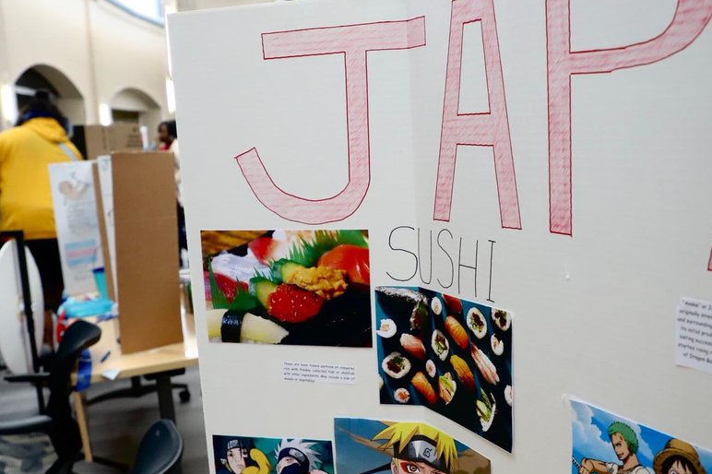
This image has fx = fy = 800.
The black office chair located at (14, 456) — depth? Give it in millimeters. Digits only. 2241
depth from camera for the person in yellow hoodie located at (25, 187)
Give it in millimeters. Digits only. 3203
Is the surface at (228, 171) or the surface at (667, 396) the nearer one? surface at (667, 396)
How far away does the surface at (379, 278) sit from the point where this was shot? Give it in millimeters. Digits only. 1137
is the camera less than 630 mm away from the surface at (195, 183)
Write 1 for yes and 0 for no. 0
